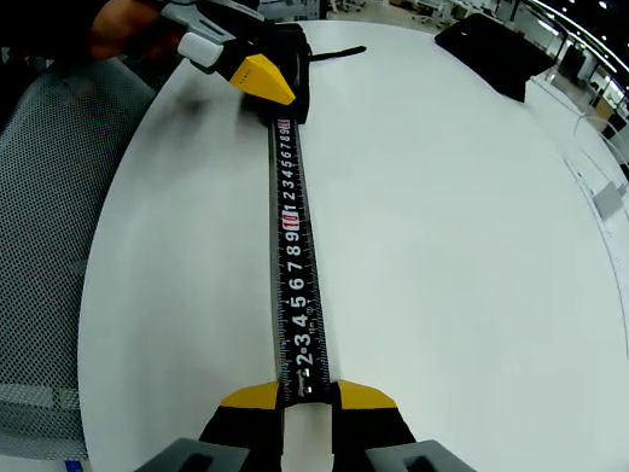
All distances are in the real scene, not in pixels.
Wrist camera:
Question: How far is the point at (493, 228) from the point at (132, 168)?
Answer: Approximately 330 mm

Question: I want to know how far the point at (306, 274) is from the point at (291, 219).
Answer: Approximately 35 mm

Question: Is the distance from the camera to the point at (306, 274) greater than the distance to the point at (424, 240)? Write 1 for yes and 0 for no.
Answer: 0

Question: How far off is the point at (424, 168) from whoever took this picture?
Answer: Approximately 194 mm

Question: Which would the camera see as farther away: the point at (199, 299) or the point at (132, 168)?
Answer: The point at (132, 168)

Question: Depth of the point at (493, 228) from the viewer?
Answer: Approximately 170 mm

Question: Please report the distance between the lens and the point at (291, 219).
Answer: Approximately 147 mm

